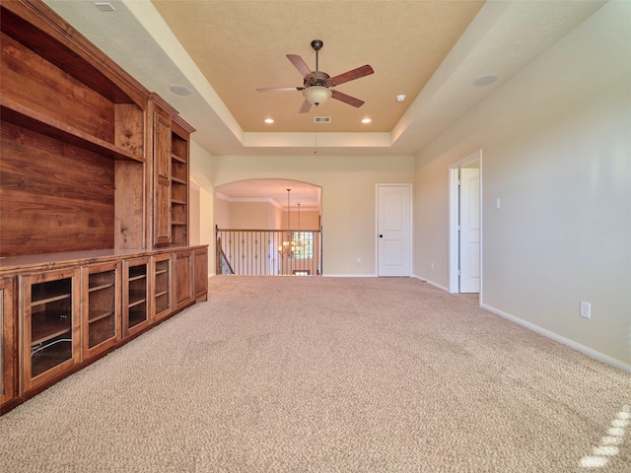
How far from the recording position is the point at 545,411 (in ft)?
4.89

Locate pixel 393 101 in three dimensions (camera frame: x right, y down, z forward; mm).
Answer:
(1208, -2090, 4309)

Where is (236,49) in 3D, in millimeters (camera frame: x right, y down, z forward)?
(-875, -2059, 3080)

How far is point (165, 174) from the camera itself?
3.22 m

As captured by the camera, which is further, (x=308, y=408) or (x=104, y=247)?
(x=104, y=247)

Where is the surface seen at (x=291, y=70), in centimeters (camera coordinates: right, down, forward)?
(-30, -206, 347)

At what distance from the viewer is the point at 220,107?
427cm

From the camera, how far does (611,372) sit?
1.93 m

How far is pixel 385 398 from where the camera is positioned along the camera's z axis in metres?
1.60

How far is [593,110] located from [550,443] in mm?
2462

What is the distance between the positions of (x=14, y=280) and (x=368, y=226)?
5.67 m

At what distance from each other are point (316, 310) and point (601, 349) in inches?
101

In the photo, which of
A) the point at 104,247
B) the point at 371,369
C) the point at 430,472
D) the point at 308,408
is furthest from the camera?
the point at 104,247

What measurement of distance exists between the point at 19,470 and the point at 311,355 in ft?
5.15

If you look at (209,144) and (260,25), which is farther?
(209,144)

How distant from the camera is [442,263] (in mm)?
4996

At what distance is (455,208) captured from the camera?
4.61m

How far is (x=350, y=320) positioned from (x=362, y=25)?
2998mm

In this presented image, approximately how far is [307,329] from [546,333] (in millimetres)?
2277

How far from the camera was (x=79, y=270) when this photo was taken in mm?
1879

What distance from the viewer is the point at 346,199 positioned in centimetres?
636

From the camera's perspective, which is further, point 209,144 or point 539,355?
point 209,144

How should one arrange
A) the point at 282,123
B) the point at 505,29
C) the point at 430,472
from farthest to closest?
the point at 282,123 > the point at 505,29 > the point at 430,472
